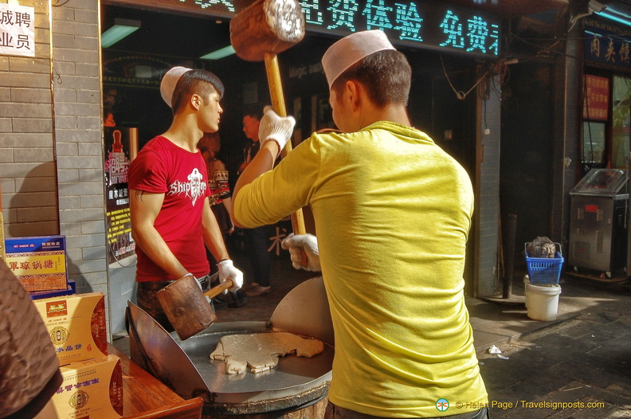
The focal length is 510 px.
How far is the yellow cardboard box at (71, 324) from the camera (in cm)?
193.6
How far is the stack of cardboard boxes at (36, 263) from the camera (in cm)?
212.5
